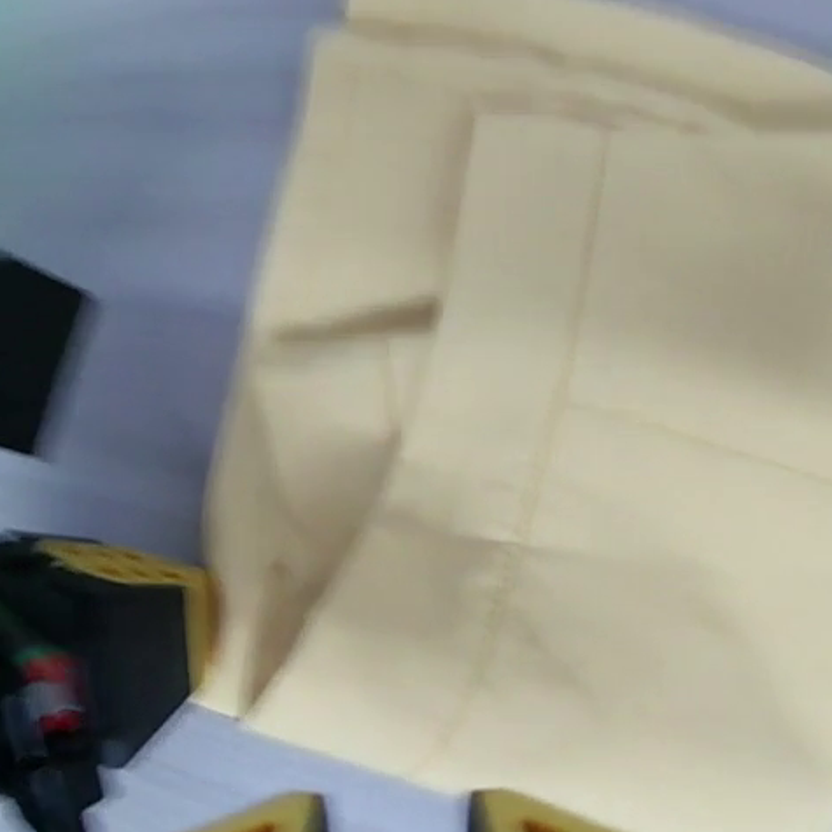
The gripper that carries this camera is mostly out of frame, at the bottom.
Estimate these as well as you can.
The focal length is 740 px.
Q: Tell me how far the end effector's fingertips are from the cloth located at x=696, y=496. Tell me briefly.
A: 14.4 cm.
